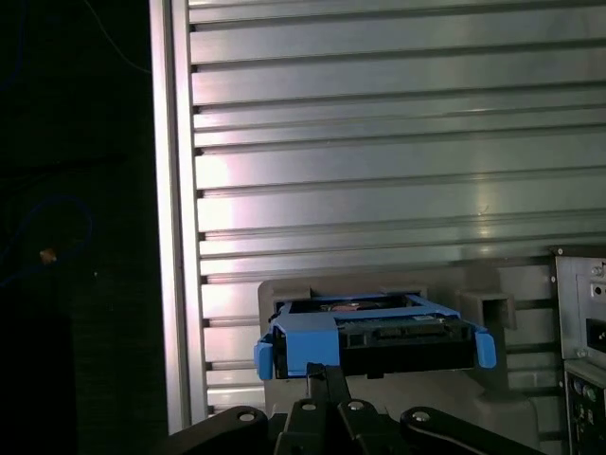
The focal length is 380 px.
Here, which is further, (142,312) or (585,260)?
(142,312)

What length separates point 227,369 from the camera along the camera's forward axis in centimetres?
34.3

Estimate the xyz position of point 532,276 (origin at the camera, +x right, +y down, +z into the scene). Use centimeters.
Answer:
(21.0, 4.0, 34.0)

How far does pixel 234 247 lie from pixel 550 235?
0.292 m

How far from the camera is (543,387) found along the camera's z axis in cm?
33.6

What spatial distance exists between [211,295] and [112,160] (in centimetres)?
98.5

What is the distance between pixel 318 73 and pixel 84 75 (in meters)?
1.123

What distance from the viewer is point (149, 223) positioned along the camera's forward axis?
112.6 cm

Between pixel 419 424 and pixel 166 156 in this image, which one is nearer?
pixel 419 424

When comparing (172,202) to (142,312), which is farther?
(142,312)

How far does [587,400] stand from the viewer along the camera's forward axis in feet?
0.991

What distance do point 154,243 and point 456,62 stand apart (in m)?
0.994

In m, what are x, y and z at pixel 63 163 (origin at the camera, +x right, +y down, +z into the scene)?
(-0.716, -0.205, 1.109)

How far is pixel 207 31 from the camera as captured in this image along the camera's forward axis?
0.352 metres

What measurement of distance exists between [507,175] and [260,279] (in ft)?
0.809

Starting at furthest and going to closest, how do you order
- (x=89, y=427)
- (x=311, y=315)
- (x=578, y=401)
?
(x=89, y=427)
(x=578, y=401)
(x=311, y=315)

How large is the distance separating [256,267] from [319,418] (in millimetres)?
248

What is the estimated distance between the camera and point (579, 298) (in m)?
0.320

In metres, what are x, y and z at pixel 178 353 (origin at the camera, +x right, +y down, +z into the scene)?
(-0.114, 0.111, 0.341)

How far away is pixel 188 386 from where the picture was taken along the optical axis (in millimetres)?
347

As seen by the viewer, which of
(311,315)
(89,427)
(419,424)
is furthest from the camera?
(89,427)

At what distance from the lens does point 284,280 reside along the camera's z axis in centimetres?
34.0

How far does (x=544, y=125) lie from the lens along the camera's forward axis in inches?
13.60
